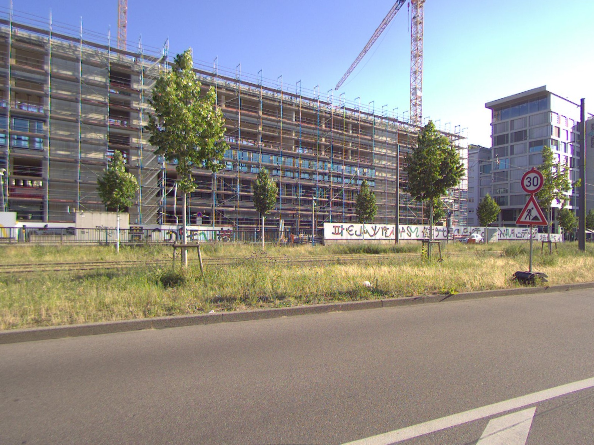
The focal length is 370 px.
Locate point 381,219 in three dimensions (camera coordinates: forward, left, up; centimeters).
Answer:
(6307, -1459, 45)

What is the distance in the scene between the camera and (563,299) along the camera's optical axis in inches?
304

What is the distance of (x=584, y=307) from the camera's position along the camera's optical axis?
6.89m

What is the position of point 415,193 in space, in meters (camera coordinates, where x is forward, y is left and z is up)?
(14.71, -4.79, 1.14)

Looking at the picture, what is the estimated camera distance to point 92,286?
817cm

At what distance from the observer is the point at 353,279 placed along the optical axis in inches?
343

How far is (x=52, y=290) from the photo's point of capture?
7539mm

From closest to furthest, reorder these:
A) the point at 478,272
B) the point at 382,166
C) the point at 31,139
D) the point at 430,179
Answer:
the point at 478,272, the point at 430,179, the point at 31,139, the point at 382,166

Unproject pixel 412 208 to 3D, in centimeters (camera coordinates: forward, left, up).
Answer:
(6732, -2133, 245)

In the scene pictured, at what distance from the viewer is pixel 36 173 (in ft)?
134

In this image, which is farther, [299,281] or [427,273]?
[427,273]

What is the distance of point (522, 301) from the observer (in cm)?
735

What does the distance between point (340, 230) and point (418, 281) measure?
1582 inches

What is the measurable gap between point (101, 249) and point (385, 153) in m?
50.6

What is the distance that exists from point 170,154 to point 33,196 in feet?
111

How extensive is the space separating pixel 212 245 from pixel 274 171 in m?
27.8

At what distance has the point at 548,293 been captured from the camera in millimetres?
8359

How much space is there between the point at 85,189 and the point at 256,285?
125 feet

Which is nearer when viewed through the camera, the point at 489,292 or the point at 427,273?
the point at 489,292

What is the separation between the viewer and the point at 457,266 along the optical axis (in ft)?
42.2

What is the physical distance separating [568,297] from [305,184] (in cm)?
4768

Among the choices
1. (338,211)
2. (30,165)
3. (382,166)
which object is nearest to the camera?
(30,165)

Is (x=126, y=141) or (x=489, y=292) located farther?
(x=126, y=141)
